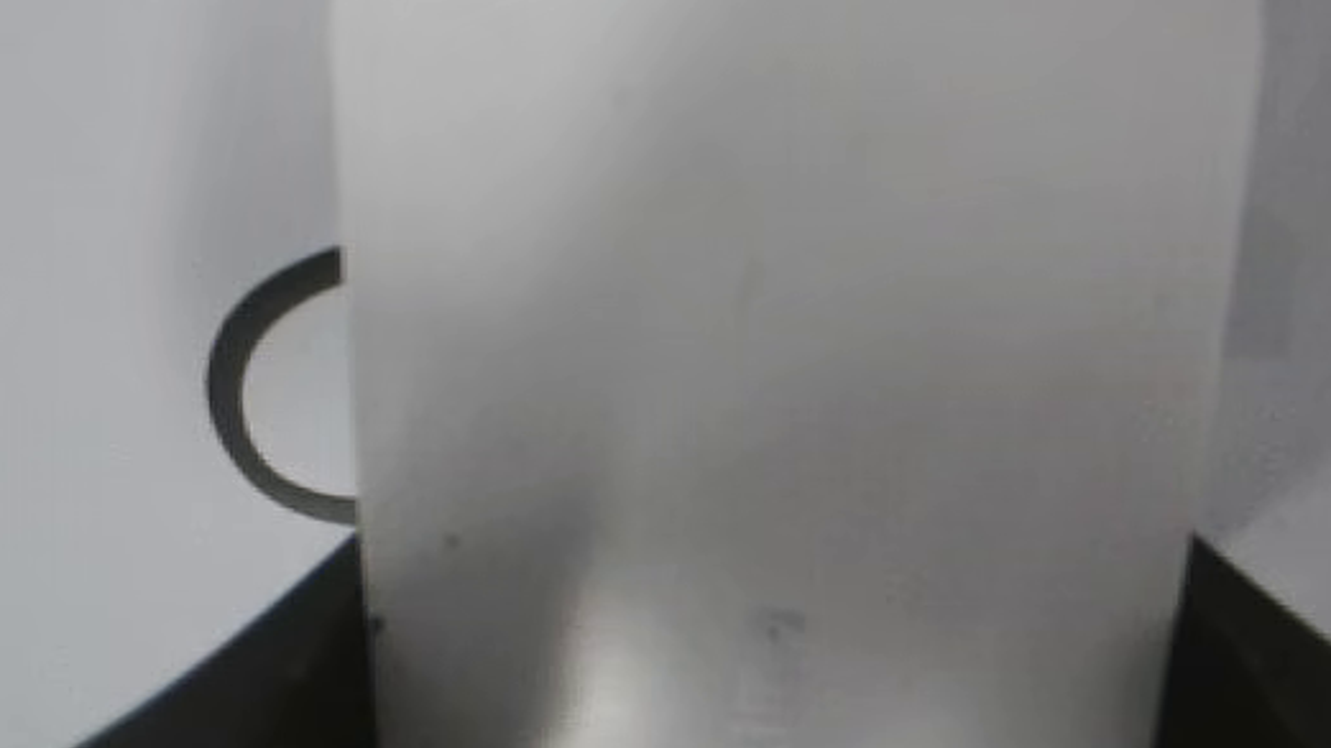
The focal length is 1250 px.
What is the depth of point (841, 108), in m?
0.080
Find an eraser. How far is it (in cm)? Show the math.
Pixel: (788, 335)
Edges: (353, 381), (1214, 381)
Span in pixels = 1214 - 353 = 861 px
True span ≈ 5.9 cm
Depth = focal length · true span / span in pixels = 1250 · 5.9 / 861 = 8.6 cm
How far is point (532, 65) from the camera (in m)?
0.080
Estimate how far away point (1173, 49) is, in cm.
7.9
